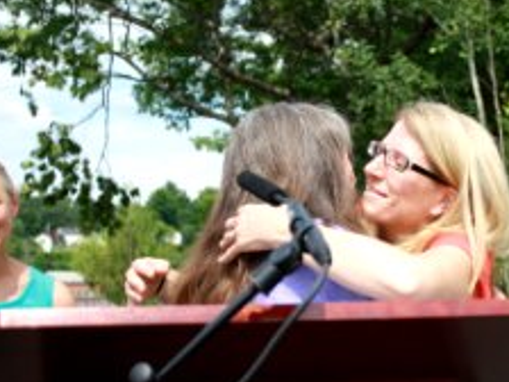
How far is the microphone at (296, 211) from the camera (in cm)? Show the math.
Edges: (241, 172), (330, 263)
Physical span across the line of sight ≈ 18.0 cm
Apparent span = √((330 − 241)² + (263 − 172)²) = 127 px
Focal length ≈ 1530 px
Depth = focal length × physical span / apparent span = 1530 × 18.0 / 127 = 216.9 cm
